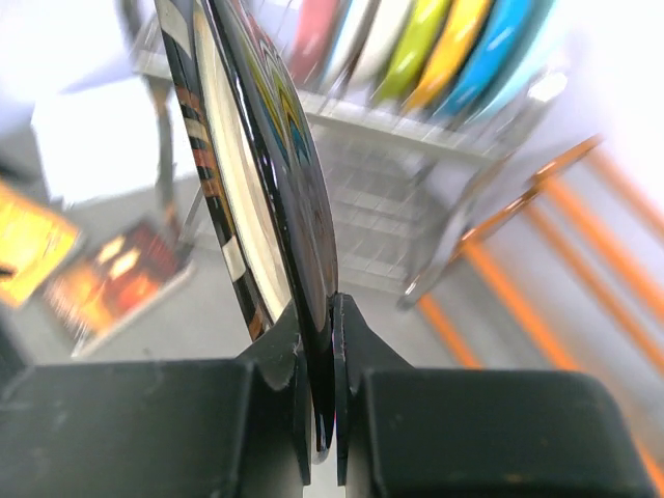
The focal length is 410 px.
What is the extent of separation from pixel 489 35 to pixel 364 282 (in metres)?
0.441

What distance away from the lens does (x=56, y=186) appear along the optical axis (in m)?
0.689

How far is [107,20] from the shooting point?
0.722 meters

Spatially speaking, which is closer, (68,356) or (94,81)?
(68,356)

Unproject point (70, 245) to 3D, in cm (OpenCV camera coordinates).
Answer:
(-41.6, -0.5, 63.6)

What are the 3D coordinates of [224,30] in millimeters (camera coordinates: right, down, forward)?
(-23, -45, 84)

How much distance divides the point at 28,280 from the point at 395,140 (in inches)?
22.99

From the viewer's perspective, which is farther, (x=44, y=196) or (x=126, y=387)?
(x=44, y=196)

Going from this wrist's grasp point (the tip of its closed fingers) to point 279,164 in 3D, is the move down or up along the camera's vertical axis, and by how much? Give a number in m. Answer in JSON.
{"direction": "up", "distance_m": 0.037}

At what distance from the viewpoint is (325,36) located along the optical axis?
0.338m

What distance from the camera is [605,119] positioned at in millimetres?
480

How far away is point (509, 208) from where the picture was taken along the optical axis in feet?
1.940

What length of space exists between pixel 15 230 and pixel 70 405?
77.1 centimetres

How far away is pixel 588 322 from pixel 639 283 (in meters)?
0.275

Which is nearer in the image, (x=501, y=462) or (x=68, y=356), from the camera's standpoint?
(x=501, y=462)

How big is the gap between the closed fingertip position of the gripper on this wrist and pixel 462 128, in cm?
30.6

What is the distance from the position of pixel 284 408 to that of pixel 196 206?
690 mm

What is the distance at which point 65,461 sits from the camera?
0.029m

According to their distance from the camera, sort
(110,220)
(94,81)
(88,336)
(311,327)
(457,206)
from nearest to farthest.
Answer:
1. (311,327)
2. (457,206)
3. (88,336)
4. (110,220)
5. (94,81)

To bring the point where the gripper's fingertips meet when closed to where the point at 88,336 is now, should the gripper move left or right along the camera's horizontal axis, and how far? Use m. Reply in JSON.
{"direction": "left", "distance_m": 0.350}

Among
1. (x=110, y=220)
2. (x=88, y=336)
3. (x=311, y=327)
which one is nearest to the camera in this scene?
(x=311, y=327)

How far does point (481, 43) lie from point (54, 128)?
29.82 inches

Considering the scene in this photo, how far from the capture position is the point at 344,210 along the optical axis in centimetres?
71.3

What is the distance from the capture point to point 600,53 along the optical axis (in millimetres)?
447

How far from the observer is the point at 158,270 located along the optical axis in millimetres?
637

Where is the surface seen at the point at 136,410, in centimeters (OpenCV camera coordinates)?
(-1.5, 1.3, 3.2)

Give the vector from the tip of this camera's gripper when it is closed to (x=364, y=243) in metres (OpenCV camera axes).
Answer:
(0.056, -0.027, 0.544)
